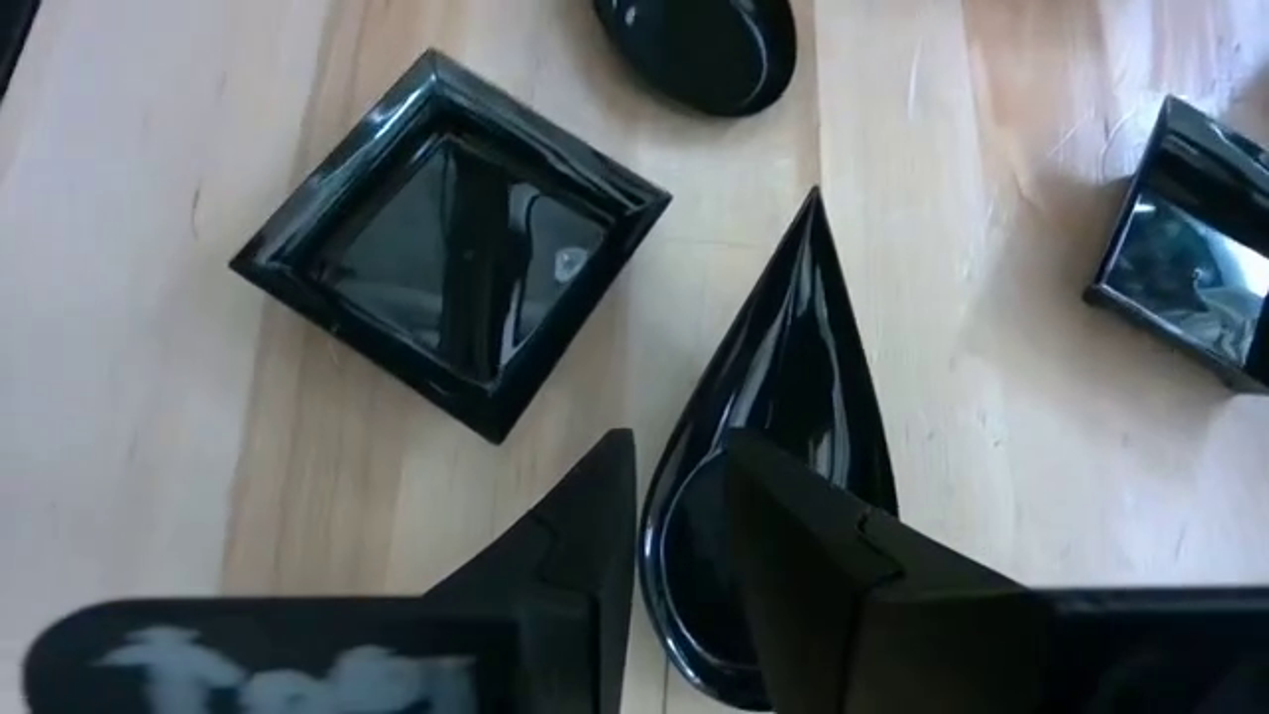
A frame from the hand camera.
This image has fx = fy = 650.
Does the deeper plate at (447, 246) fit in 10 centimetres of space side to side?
yes
